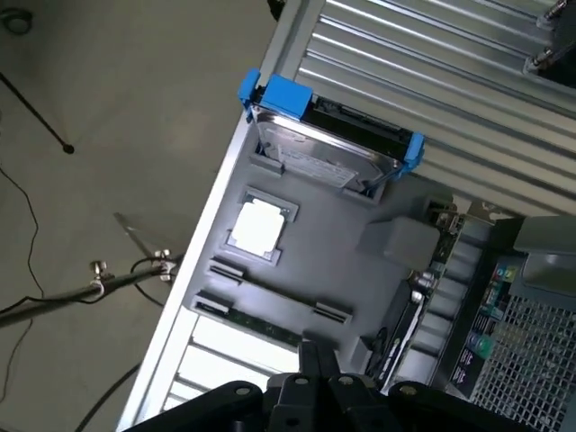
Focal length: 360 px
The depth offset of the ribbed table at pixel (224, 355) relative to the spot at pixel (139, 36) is -0.904 meters.
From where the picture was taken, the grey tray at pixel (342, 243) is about 0.355 meters away.
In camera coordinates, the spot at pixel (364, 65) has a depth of 0.370 meters.
